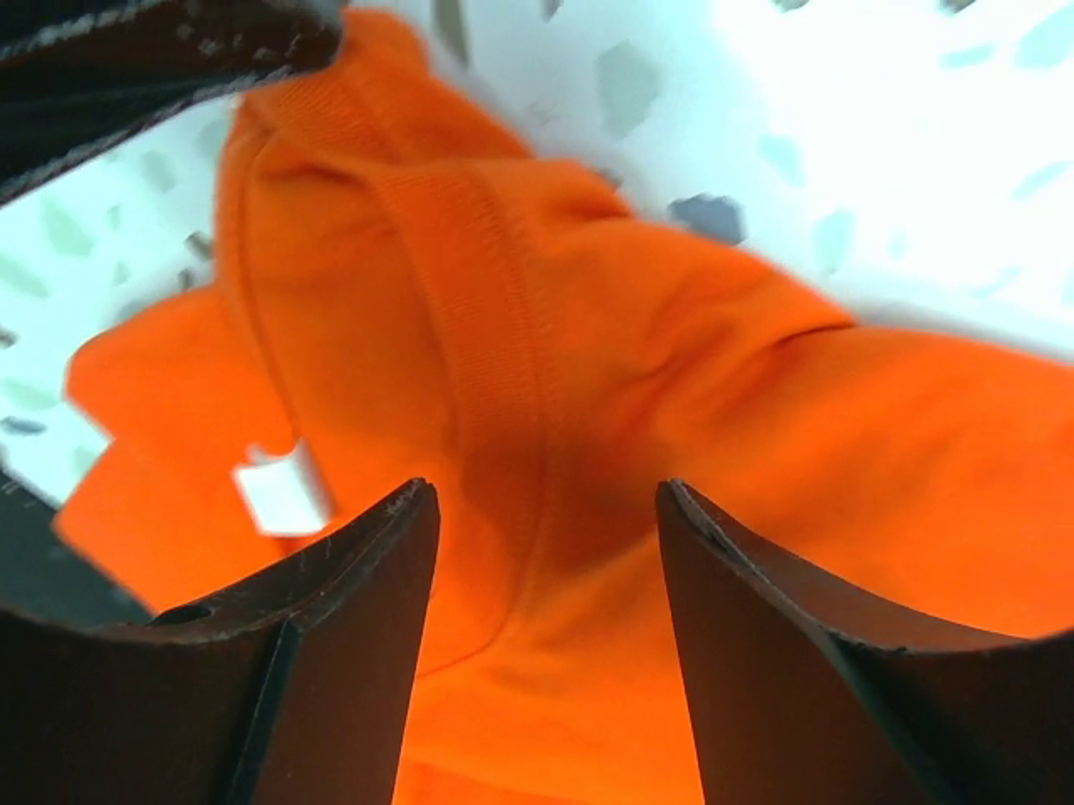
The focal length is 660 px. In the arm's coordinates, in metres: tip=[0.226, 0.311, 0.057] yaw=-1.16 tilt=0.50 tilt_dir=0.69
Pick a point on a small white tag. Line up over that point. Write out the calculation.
Small white tag: at (284, 488)
Where the gripper would land: (552, 468)
Gap right in the image ≈ -0.068 m
Gap up in the image ≈ -0.008 m
Image right, in the arm's axes = (cos(yaw), sin(yaw)) = (cos(-1.16), sin(-1.16)) = (0.399, -0.917)
Image up, in the arm's axes = (-sin(yaw), cos(yaw)) = (0.917, 0.399)
Move = gap right × image right + gap up × image up = -0.068 × (0.399, -0.917) + (-0.008) × (0.917, 0.399) = (-0.034, 0.059) m
Goal = tip + move = (0.226, 0.311) + (-0.034, 0.059) = (0.192, 0.370) m
Distance to move = √((-0.034)² + 0.059²) = 0.068 m
Lined up already (within 0.02 m)? 0.068 ≥ 0.02, so no
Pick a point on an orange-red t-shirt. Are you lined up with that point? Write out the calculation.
Orange-red t-shirt: at (554, 403)
Where the gripper would land: (552, 468)
Gap right in the image ≈ 0.000 m
Gap up in the image ≈ 0.015 m
Image right, in the arm's axes = (cos(yaw), sin(yaw)) = (cos(-1.16), sin(-1.16)) = (0.399, -0.917)
Image up, in the arm's axes = (-sin(yaw), cos(yaw)) = (0.917, 0.399)
Move = gap right × image right + gap up × image up = 0.000 × (0.399, -0.917) + 0.015 × (0.917, 0.399) = (0.014, 0.006) m
Goal = tip + move = (0.226, 0.311) + (0.014, 0.006) = (0.240, 0.317) m
Distance to move = √(0.014² + 0.006²) = 0.015 m
Lined up (within 0.02 m)? 0.015 < 0.02, so yes
